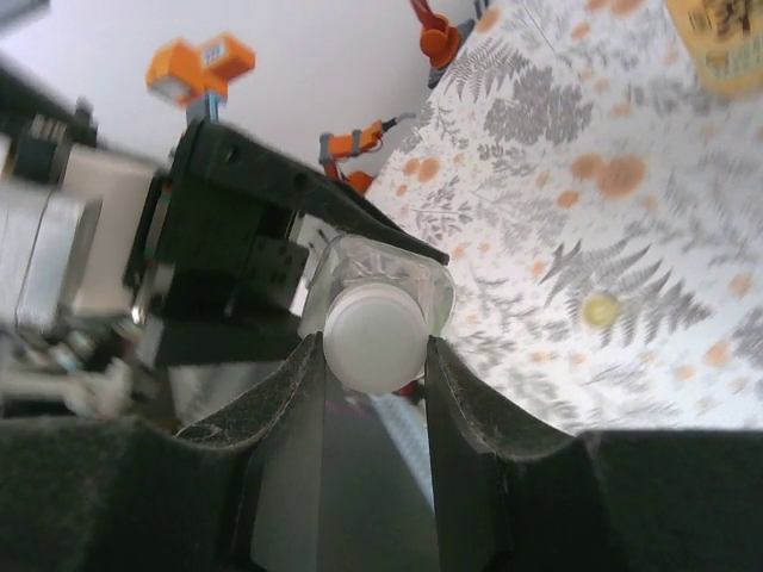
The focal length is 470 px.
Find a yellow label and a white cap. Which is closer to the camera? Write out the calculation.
Yellow label: pixel (721, 30), depth: about 34.3 cm
White cap: pixel (374, 333), depth: about 14.0 cm
Depths: 14.0 < 34.3
Closer to the camera: white cap
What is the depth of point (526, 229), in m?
0.530
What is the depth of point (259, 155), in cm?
18.6
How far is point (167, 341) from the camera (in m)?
0.183
